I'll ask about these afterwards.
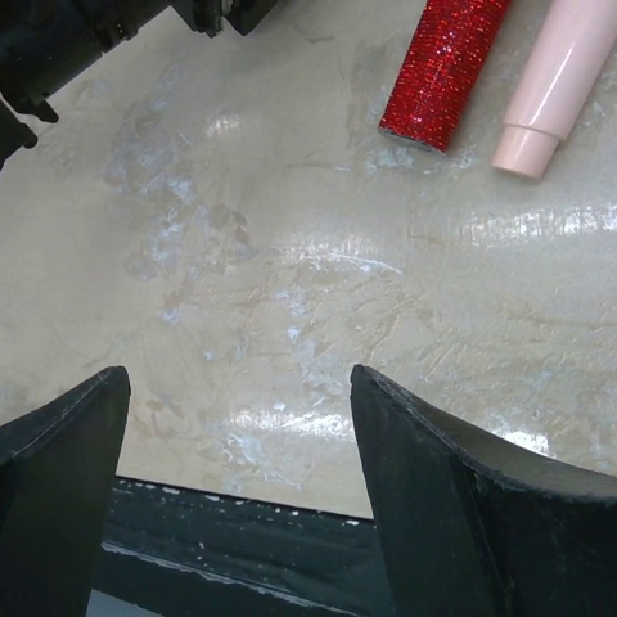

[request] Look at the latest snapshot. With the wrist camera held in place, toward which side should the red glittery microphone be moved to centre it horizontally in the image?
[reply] Left.
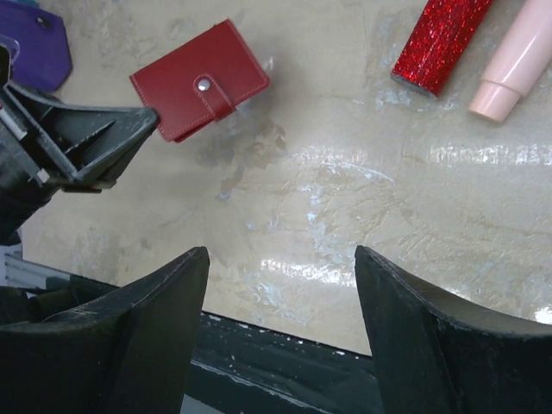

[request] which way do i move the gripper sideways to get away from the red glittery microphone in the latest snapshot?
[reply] Left.
